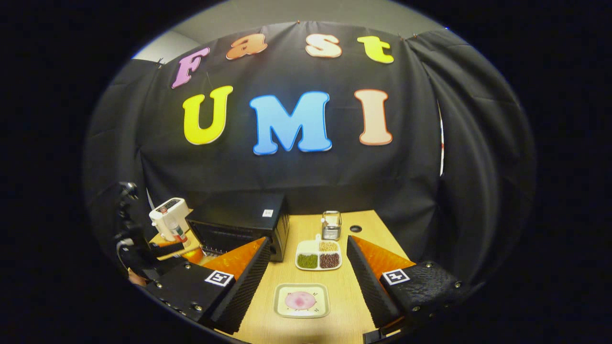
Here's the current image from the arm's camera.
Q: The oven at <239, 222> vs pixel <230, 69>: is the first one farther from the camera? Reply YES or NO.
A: NO
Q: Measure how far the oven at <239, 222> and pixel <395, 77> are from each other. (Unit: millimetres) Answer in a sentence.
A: Measured point to point, the oven at <239, 222> and pixel <395, 77> are 1000 mm apart.
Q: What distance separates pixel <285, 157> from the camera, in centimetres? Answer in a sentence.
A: The camera is separated from pixel <285, 157> by 64.5 cm.
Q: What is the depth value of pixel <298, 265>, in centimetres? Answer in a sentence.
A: Pixel <298, 265> has a depth from the camera of 41.4 cm.
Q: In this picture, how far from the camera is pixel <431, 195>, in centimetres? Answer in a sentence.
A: In camera coordinates, pixel <431, 195> has a depth of 63.8 cm.
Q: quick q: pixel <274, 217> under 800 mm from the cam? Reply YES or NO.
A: YES
